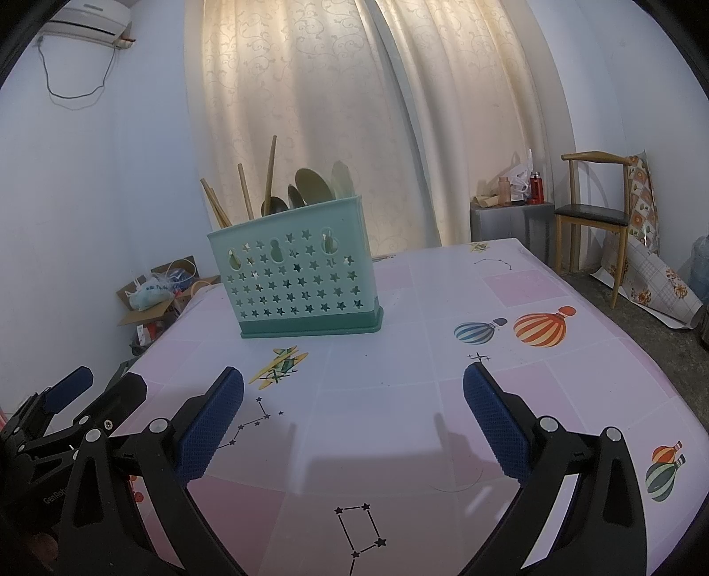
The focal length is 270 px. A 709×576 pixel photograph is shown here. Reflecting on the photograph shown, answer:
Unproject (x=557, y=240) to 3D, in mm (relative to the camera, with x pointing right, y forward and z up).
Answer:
(1071, 1114, 274)

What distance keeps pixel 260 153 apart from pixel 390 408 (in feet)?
5.278

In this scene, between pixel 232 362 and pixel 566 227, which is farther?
pixel 566 227

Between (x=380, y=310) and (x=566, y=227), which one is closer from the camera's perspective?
(x=380, y=310)

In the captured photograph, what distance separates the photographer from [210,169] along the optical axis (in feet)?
4.391

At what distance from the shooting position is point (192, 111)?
1115mm

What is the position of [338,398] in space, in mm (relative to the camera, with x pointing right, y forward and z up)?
(-12, 227, -91)

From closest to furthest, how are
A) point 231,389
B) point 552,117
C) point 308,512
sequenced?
1. point 231,389
2. point 308,512
3. point 552,117

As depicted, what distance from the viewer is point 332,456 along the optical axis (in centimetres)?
16.9

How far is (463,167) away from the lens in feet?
4.463

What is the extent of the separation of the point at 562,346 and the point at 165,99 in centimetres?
196.6

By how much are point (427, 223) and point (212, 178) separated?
4.267ft

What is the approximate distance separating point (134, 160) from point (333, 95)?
50.80 inches

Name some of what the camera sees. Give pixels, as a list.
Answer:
- wooden chair (594, 213)

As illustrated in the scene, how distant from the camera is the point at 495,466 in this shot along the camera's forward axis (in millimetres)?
130

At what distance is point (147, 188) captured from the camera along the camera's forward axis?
123.7 centimetres

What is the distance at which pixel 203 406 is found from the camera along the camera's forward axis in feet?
0.264

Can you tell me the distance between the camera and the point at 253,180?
146.0 cm
